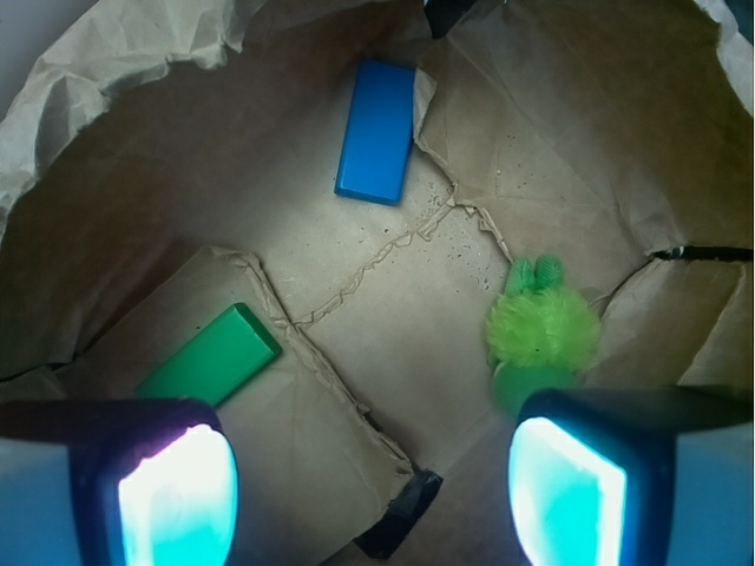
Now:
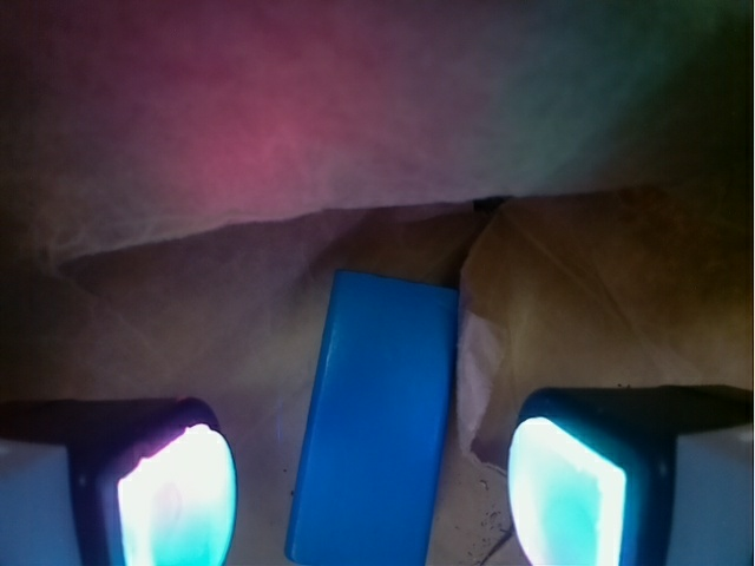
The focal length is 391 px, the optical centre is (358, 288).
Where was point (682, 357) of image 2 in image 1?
[544, 119]
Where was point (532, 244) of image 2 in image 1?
[464, 55]
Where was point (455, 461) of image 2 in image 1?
[418, 165]
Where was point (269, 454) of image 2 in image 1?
[328, 155]
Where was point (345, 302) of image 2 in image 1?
[365, 75]
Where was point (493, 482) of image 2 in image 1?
[436, 177]
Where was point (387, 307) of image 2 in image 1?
[385, 78]
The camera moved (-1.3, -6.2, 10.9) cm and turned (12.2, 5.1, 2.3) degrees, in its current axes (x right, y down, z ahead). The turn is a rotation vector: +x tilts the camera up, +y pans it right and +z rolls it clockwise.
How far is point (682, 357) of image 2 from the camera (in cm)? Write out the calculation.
Same point in image 1: (544, 119)
Lens distortion: too large to triangulate
Depth by eye ≈ 9.4 cm
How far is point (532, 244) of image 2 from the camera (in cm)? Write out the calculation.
Same point in image 1: (464, 55)
Lens distortion: too large to triangulate
Depth by eye ≈ 9.6 cm
